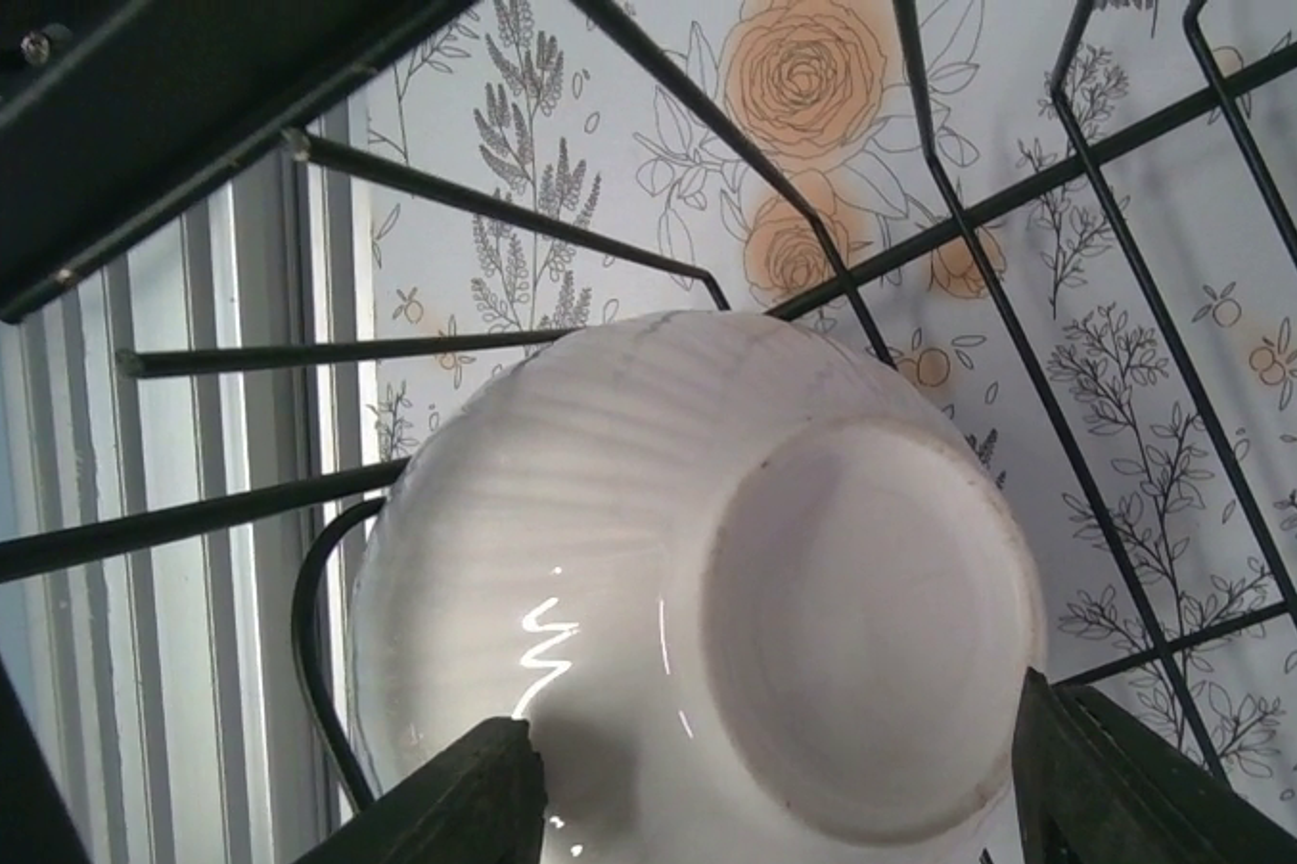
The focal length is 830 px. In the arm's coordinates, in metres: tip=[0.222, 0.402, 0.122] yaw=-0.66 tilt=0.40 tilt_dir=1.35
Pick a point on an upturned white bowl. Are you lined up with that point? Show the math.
Upturned white bowl: at (690, 594)
Spot straight below the gripper: (773, 759)
Gap right in the image ~ -0.008 m
Gap up in the image ~ 0.020 m
Image right, in the arm's axes = (cos(yaw), sin(yaw)) = (cos(-0.66), sin(-0.66)) = (0.790, -0.613)
Image up, in the arm's axes = (-sin(yaw), cos(yaw)) = (0.613, 0.790)
Move = gap right * image right + gap up * image up = -0.008 * (0.790, -0.613) + 0.020 * (0.613, 0.790) = (0.006, 0.021) m
New position = tip + move = (0.222, 0.402) + (0.006, 0.021) = (0.228, 0.423) m
Length of the move = sqrt(0.006**2 + 0.021**2) = 0.022 m
Lined up (within 0.02 m)? 0.022 >= 0.02, so no
